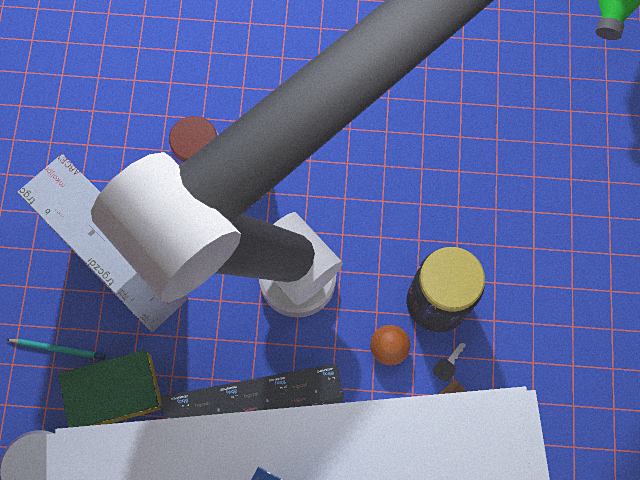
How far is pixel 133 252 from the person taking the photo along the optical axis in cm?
59.5

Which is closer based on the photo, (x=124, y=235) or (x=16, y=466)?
(x=124, y=235)

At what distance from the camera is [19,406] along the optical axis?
1.045 metres

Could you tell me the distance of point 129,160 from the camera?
113.6cm

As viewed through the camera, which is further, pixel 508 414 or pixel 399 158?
pixel 399 158

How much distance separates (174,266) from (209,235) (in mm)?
31

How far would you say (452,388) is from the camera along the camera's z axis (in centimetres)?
103.0

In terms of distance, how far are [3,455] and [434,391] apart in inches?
19.81

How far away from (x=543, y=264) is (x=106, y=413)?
558 millimetres

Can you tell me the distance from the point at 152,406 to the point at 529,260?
1.617 feet

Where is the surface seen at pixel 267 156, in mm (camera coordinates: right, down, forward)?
(-37, -59, 622)

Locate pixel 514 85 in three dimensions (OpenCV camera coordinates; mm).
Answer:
(259, -206, 1172)

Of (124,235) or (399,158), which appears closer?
(124,235)

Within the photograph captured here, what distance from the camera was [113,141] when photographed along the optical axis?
114.3 cm

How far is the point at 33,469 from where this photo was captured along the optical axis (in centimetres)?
99.1

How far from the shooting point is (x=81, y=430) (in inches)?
27.63

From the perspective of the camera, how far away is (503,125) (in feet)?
3.791
